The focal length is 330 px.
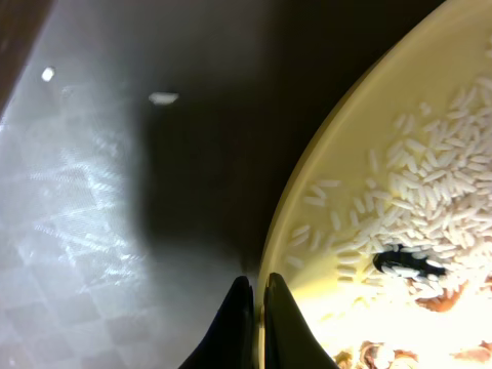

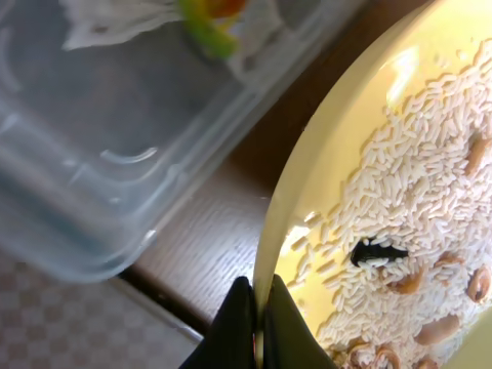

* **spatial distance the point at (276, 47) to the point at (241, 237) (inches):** 5.1
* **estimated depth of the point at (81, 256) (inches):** 8.6
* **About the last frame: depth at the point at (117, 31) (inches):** 7.6
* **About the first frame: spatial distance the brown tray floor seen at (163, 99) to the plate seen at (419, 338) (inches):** 4.5
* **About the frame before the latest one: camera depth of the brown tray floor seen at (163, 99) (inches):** 3.2
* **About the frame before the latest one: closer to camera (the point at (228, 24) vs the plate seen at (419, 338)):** point at (228, 24)
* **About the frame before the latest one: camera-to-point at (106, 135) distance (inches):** 3.2
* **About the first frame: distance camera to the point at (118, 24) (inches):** 2.9
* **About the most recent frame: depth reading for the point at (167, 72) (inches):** 8.0
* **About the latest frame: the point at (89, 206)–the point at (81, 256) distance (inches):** 1.4
